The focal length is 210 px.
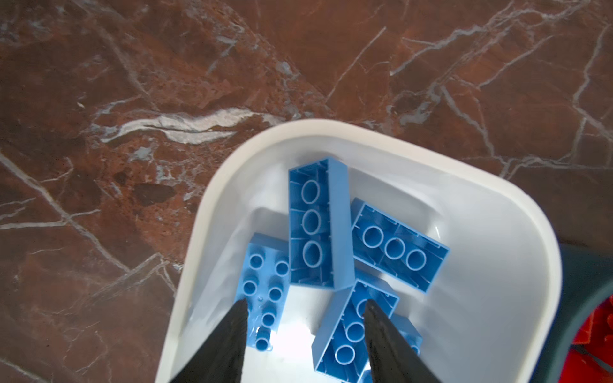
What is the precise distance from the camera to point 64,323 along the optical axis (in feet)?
0.502

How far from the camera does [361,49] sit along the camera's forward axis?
143mm

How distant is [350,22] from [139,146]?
160 millimetres

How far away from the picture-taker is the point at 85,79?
137 mm

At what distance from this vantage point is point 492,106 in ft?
0.498

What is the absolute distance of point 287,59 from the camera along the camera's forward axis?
14.2 centimetres

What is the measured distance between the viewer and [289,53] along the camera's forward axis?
0.141 meters

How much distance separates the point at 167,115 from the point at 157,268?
0.100 meters

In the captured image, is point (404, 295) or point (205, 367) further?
point (404, 295)

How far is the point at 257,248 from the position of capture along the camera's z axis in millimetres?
133

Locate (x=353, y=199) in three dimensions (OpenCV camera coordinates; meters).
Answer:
(0.033, 0.006, 0.146)

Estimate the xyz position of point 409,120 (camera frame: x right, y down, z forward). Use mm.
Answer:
(72, -46, 149)

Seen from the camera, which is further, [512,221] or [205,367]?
[512,221]

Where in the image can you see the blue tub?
(582, 281)

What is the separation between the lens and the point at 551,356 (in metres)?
0.100

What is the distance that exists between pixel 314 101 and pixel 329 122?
7.0 centimetres

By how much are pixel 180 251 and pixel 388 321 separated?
140mm

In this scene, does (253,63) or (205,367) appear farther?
(253,63)
